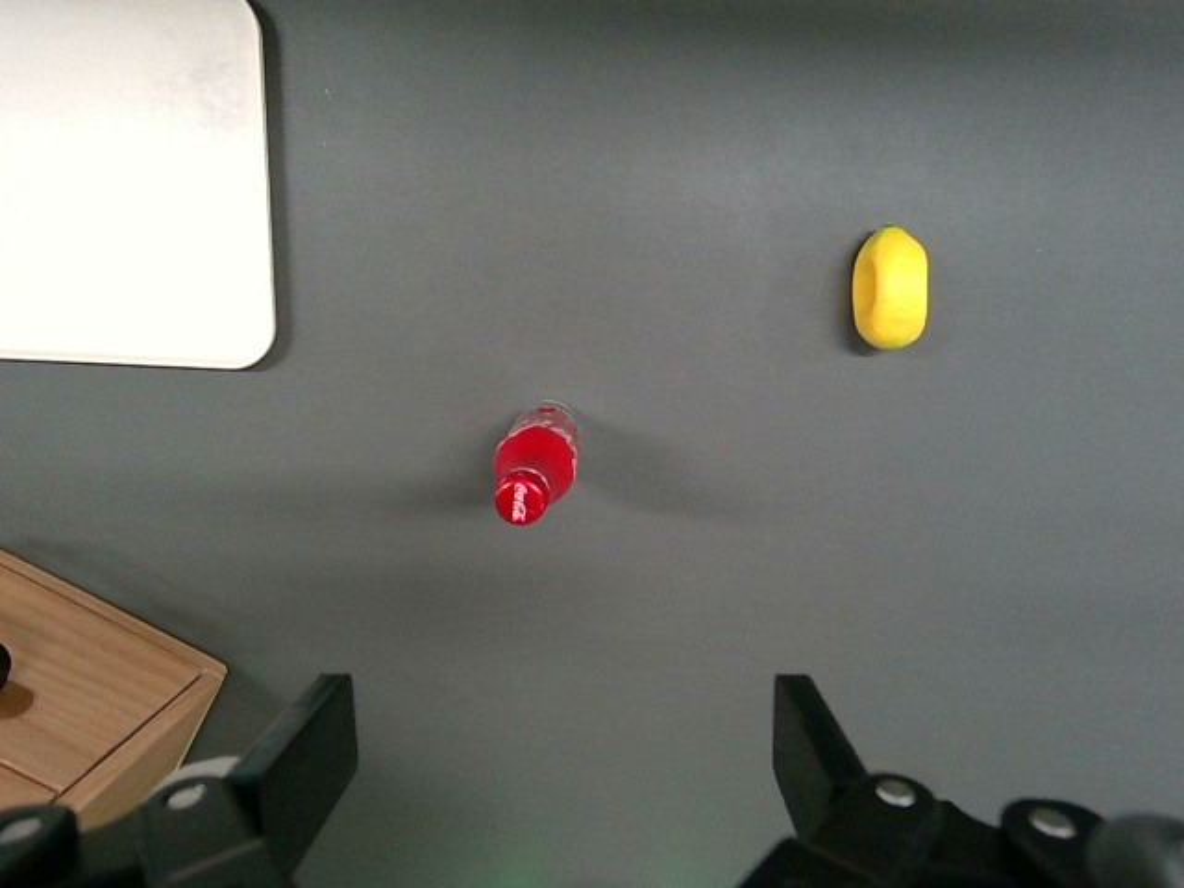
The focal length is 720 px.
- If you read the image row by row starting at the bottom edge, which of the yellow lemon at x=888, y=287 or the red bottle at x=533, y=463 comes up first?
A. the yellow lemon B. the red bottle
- B
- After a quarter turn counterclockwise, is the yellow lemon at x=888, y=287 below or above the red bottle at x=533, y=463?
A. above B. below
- A
